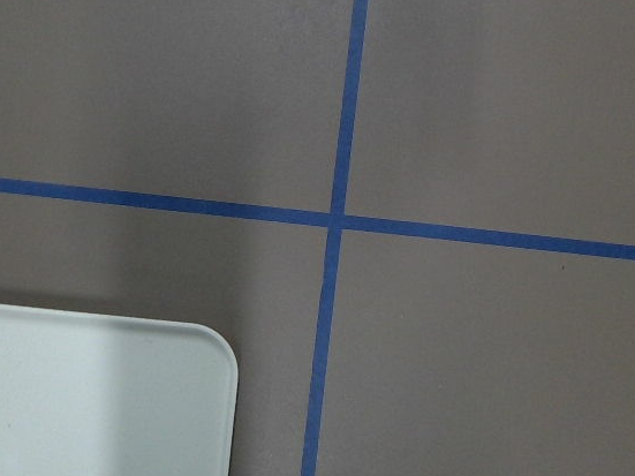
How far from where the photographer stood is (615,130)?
1.242 ft

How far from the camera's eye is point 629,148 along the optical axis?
1.244 feet

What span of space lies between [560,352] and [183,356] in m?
0.266

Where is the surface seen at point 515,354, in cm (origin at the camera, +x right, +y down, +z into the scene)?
(14.1, 8.3, 38.2)

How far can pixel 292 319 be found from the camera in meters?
0.376

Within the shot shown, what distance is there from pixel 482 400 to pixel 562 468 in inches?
3.02

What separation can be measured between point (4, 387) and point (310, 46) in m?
0.321

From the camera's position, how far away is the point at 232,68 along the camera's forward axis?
14.55 inches

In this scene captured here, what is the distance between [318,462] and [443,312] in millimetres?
138

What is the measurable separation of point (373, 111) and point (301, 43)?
0.230ft

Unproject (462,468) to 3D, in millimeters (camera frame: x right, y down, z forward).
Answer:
(103, 164, 384)

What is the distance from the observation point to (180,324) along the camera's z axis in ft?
1.204

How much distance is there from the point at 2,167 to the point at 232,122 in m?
0.164

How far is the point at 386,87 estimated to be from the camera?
37.3cm

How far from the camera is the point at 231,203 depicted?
1.220 feet

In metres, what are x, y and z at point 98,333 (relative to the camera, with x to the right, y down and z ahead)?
(-0.152, 0.067, 0.369)

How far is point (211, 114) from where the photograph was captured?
370 mm

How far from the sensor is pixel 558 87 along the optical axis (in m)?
0.376
